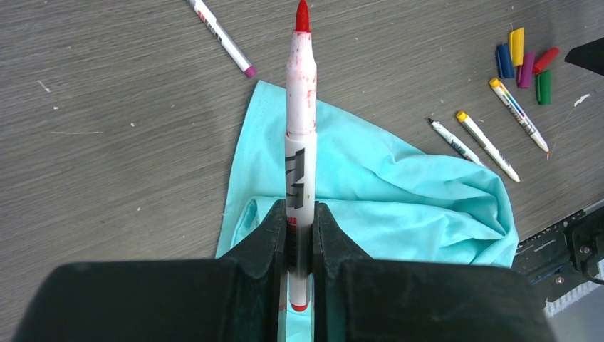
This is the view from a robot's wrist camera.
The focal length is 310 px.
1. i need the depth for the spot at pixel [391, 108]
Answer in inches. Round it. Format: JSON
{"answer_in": 13}
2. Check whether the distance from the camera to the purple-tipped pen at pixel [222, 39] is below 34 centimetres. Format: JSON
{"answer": true}
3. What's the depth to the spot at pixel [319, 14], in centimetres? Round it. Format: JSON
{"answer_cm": 29}
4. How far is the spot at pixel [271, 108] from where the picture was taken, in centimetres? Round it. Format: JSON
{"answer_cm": 28}
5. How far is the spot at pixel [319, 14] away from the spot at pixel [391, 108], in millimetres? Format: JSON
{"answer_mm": 119}
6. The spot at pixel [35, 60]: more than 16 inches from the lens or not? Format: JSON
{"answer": false}
